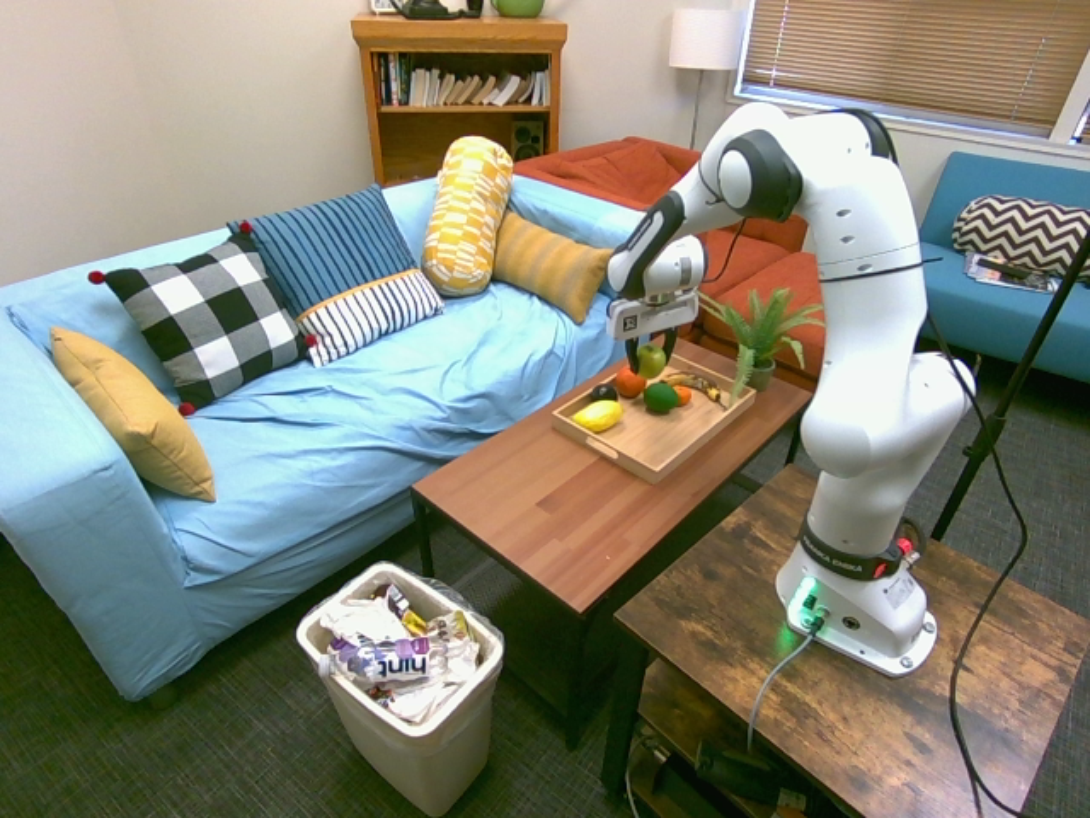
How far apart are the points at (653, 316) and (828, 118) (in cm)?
58.9
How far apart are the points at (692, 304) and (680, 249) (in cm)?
22.1
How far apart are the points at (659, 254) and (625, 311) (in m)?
0.234
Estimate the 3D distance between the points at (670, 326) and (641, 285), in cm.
25.4
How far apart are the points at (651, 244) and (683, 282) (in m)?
0.143
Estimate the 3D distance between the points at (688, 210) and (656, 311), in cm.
36.1
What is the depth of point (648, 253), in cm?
109.7
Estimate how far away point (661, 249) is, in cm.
108.3
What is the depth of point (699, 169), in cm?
98.7
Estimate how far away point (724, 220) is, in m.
1.012
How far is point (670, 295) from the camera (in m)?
1.317
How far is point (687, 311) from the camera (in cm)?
138.6
